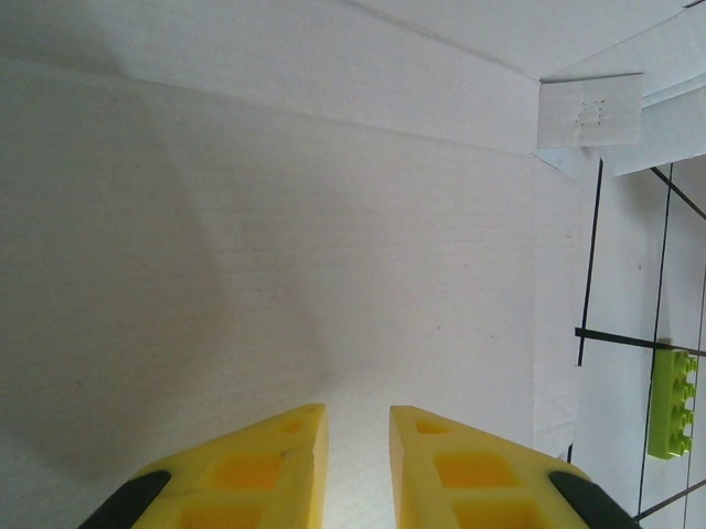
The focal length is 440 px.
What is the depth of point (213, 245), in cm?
9.0
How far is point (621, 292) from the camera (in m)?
0.225
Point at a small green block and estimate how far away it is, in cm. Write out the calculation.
Pixel: (670, 416)
Edge pixels: (668, 458), (676, 350)
Size in the image = √((676 − 668)² + (458 − 350)²) = 108 px
Actual size ≈ 6.4 cm
Depth = focal length × actual size / size in the image = 440 × 6.4 / 108 = 26.1 cm
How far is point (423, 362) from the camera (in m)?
0.131
